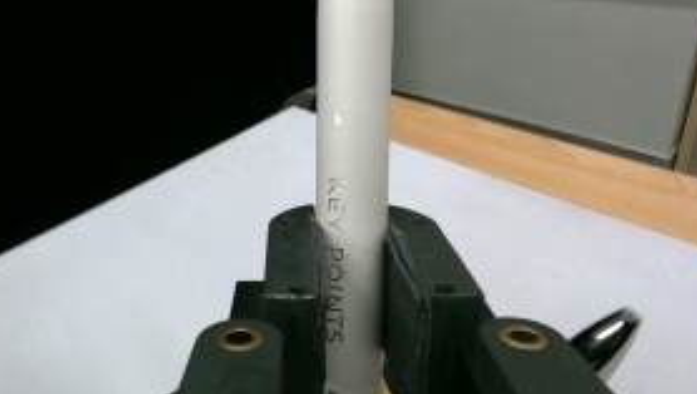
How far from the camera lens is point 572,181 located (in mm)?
384

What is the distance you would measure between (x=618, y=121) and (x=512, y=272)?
1.24 metres

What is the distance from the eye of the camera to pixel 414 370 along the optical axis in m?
0.08

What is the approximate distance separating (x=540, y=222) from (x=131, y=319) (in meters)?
0.23

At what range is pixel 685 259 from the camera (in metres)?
0.28

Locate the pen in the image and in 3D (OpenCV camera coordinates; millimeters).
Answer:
(352,154), at (0, -7, 92)

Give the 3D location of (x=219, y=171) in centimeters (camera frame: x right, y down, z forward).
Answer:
(-9.8, -1.9, 40.7)

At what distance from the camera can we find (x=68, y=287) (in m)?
0.31

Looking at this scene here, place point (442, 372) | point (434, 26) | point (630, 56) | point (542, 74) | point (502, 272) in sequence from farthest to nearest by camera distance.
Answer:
point (434, 26) → point (542, 74) → point (630, 56) → point (502, 272) → point (442, 372)

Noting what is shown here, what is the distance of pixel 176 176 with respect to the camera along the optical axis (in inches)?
16.10

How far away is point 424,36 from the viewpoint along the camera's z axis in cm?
161.3

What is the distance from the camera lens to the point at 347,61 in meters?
0.09

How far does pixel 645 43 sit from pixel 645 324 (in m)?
1.19

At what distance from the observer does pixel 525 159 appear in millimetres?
414

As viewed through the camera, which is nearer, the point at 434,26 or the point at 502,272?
the point at 502,272

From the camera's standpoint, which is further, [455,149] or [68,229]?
[455,149]

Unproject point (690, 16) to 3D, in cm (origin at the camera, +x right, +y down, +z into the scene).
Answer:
(69.1, -36.5, 118.1)
